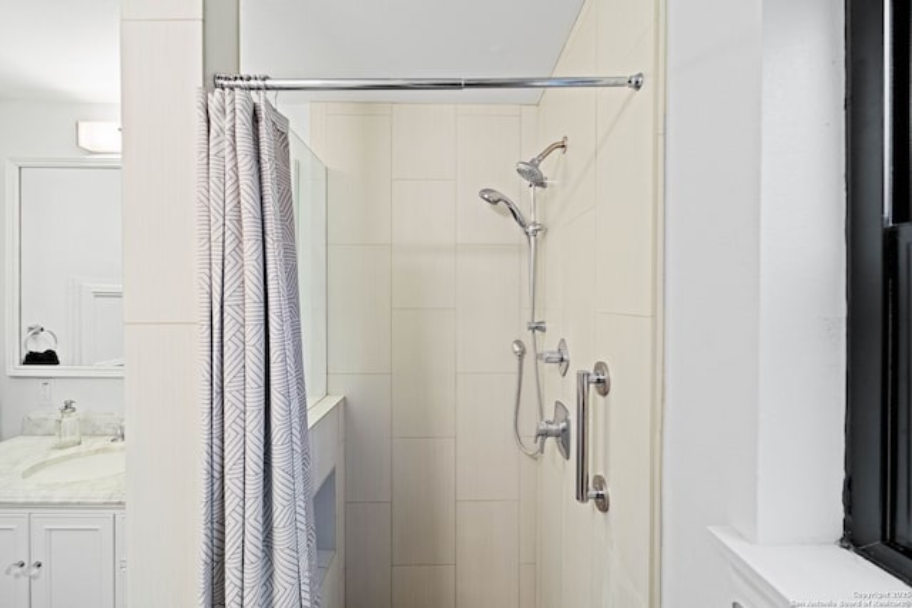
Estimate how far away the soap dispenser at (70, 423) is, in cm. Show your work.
Endpoints: (67, 399), (69, 447)
Real size ≈ 18.2 cm
Size in pixels = sqrt((69 - 67)^2 + (447 - 399)^2) = 48 px
Focal length ≈ 590 px
Distance from the camera = focal length * real size / size in pixels = 590 * 18.2 / 48 = 223.7 cm
